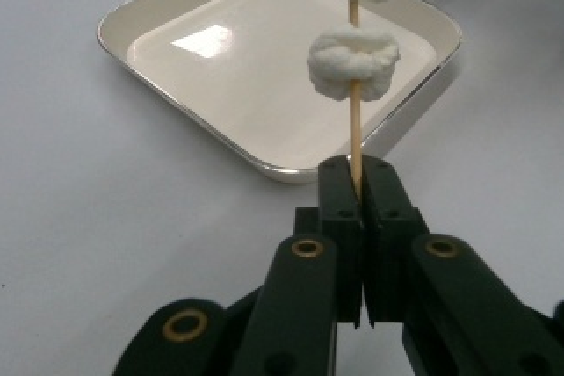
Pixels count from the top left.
More than 3.3 centimetres wide: is that true of the marshmallow at (352, 51)? Return JSON. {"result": false}
Camera-to-shallow white square tray range in centimeters? Return JSON. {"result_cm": 21.6}
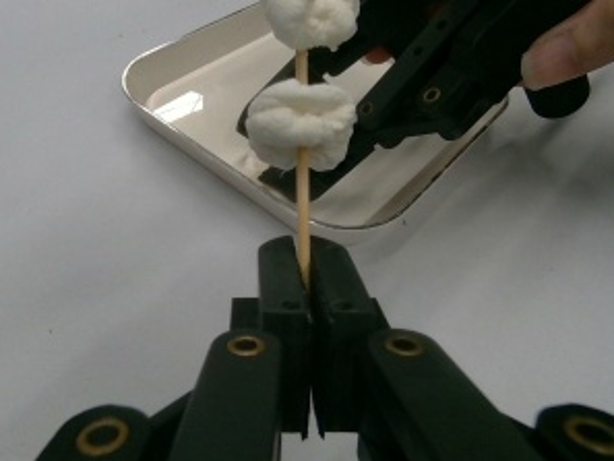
Camera-to-tray range in centimeters? Return JSON. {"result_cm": 24.1}
